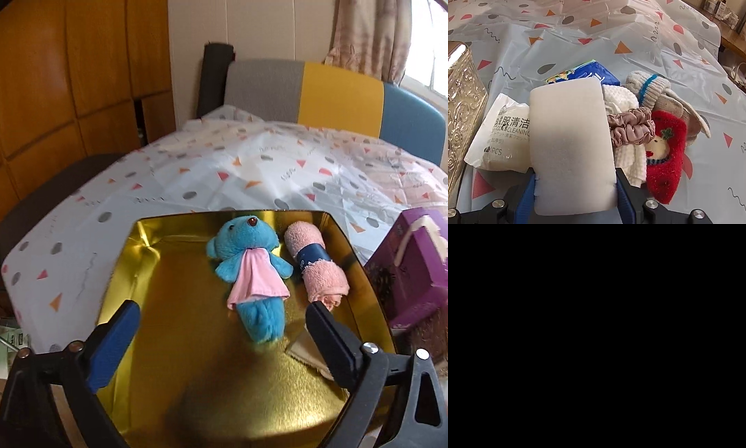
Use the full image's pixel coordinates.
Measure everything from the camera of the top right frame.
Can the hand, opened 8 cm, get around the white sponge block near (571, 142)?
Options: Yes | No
Yes

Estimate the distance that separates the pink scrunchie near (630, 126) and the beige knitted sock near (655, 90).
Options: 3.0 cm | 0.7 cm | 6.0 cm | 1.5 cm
6.0 cm

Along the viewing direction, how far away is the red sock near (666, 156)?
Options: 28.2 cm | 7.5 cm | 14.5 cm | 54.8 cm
14.5 cm

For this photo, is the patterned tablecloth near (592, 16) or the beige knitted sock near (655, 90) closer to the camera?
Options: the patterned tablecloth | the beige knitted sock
the beige knitted sock

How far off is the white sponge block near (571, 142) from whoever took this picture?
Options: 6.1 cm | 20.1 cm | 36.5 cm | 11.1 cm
11.1 cm

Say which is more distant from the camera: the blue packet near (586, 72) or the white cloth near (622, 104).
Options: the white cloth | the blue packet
the blue packet

